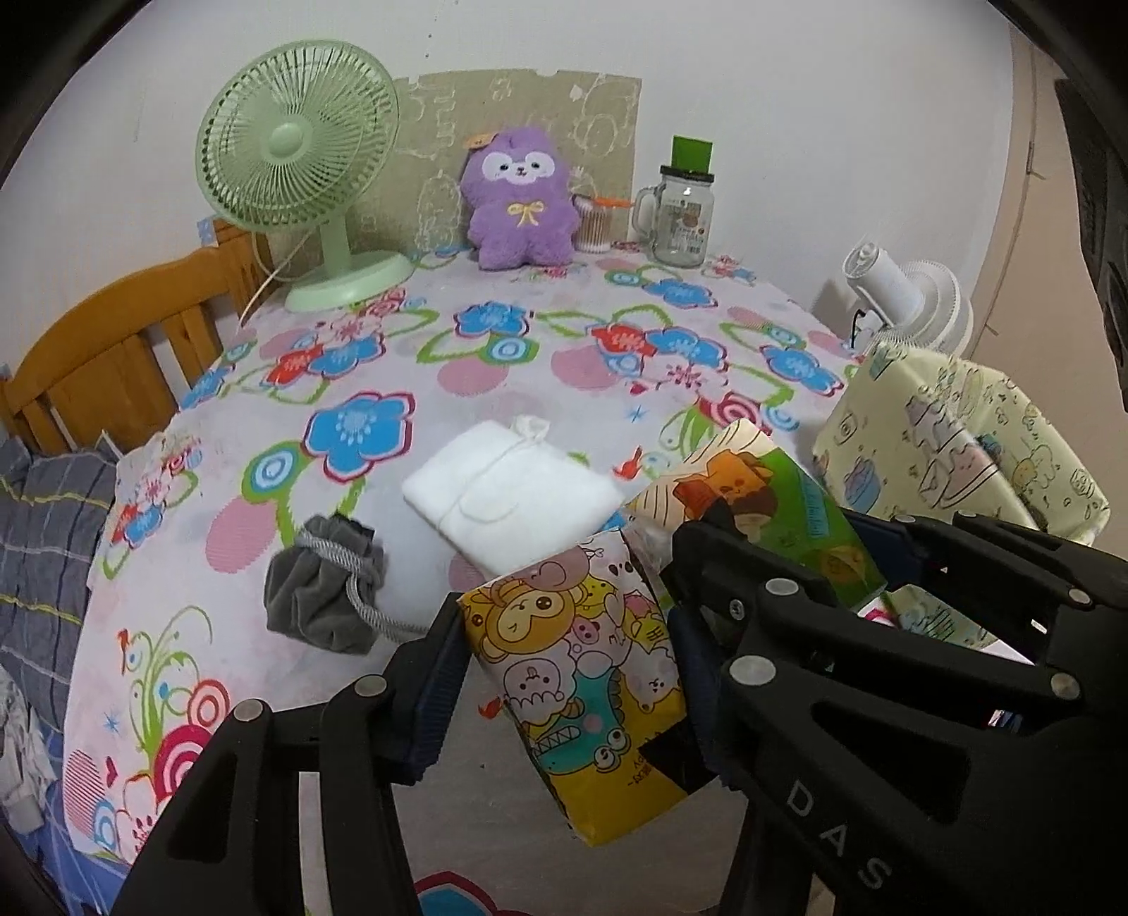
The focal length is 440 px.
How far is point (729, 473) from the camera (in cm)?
12.2
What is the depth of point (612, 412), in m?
0.280
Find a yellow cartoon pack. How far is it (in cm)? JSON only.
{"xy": [586, 677], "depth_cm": 9.1}
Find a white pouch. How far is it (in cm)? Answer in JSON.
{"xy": [508, 494], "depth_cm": 19.3}
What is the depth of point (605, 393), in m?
0.295
